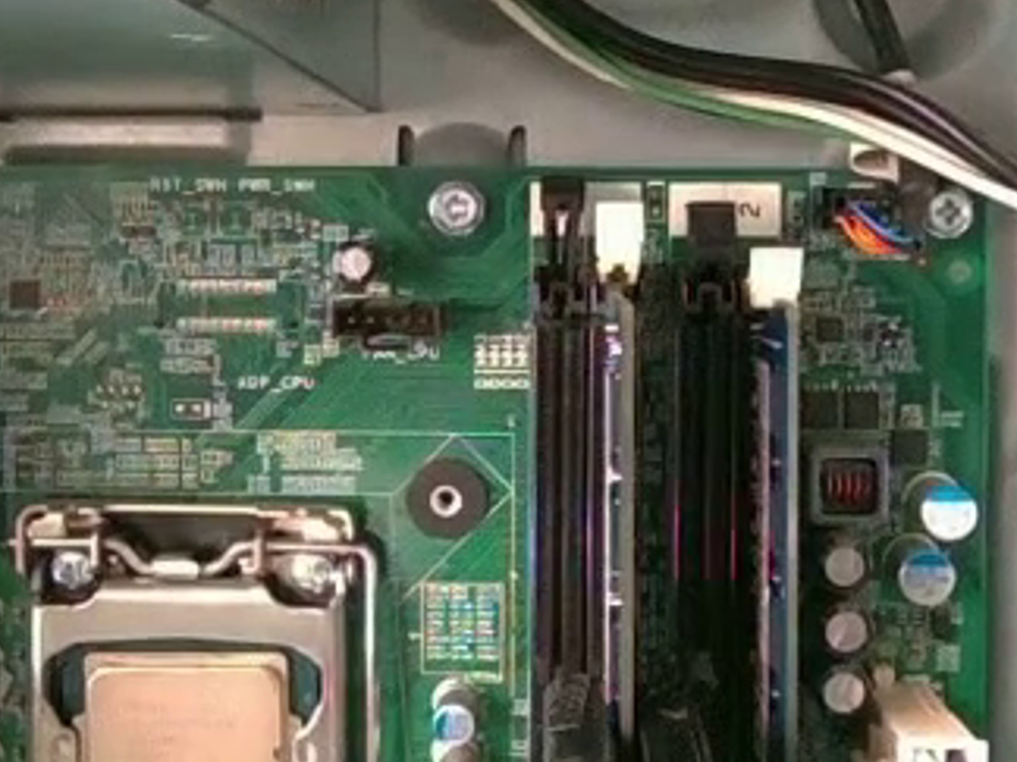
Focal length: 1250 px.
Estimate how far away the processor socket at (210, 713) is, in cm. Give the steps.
True size: about 5.1 cm
Endpoints: (34, 722), (379, 705)
Apparent size = sqrt((379 - 34)^2 + (722 - 705)^2) = 345 px
Depth = focal length * true size / apparent size = 1250 * 5.1 / 345 = 18.5 cm
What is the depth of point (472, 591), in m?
0.185
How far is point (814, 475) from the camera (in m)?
0.180
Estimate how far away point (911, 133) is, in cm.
18.0
